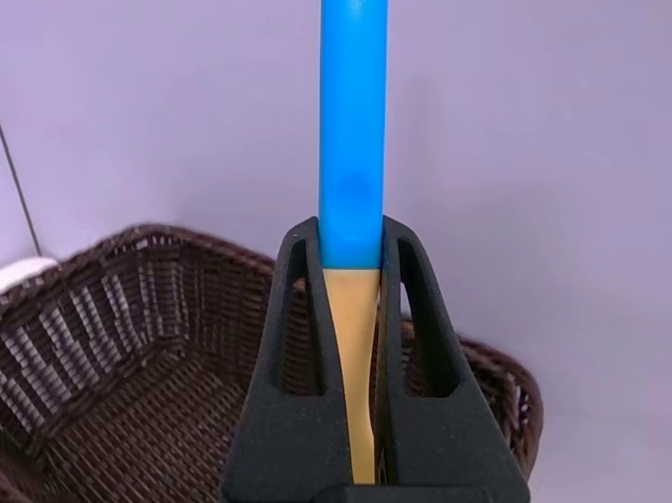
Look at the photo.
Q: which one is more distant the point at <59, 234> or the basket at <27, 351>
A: The point at <59, 234>
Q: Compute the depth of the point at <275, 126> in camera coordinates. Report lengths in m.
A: 0.315 m
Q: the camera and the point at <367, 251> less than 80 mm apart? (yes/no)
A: No
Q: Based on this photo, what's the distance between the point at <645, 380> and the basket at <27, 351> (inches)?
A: 14.6 in
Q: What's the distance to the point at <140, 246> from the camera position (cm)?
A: 39.4 cm
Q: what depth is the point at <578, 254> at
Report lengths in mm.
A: 241 mm
